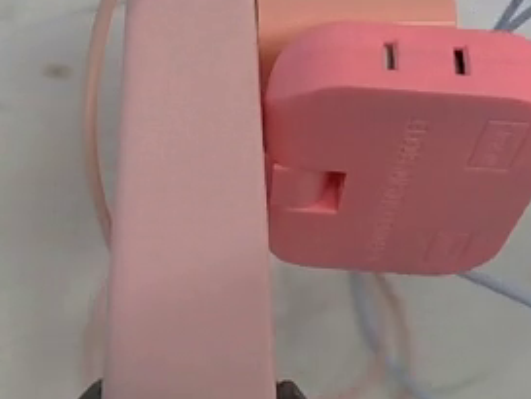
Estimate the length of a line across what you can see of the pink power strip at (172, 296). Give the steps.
True span ≈ 2.6 cm
Edge pixels: (107, 296), (271, 296)
Span in the image = 271 - 107 = 164 px
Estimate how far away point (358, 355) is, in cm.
28.1
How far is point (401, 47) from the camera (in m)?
0.134
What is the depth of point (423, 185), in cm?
15.2
